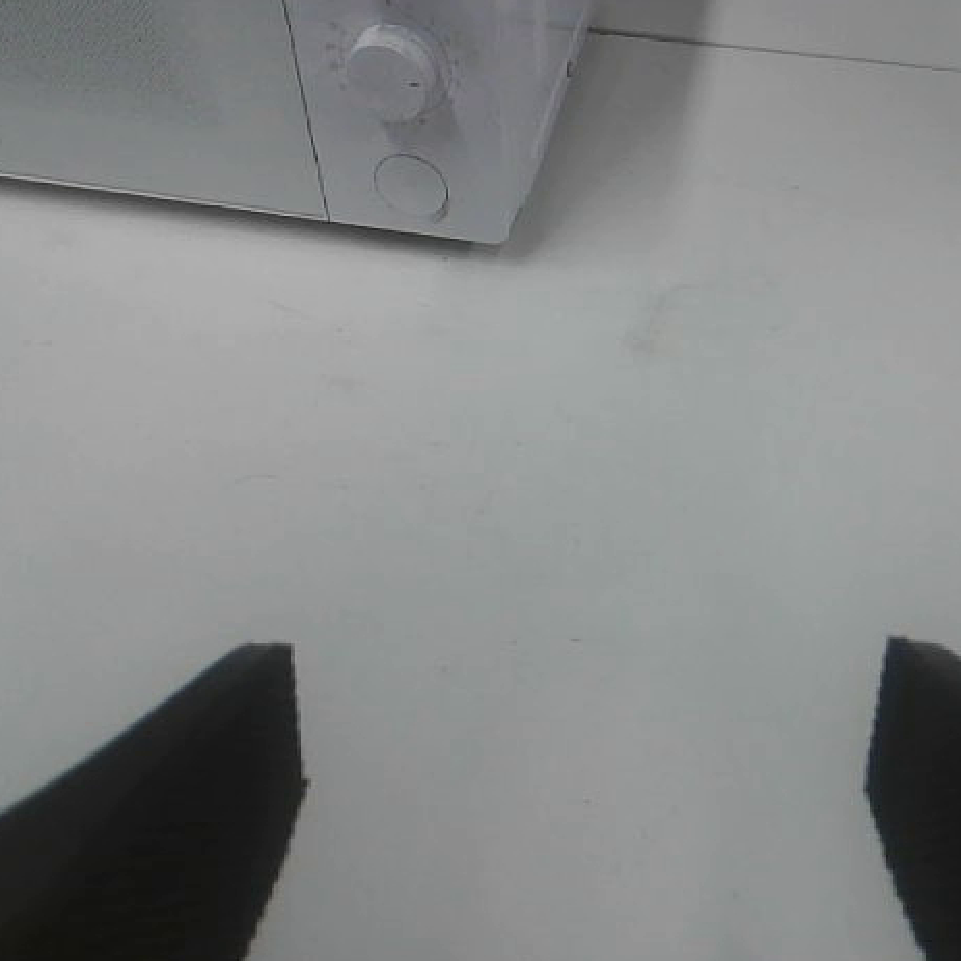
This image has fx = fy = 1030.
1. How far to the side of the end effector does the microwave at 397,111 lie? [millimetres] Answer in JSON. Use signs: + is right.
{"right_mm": -73}
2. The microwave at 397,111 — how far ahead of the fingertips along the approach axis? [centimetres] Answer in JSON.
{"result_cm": 37.5}
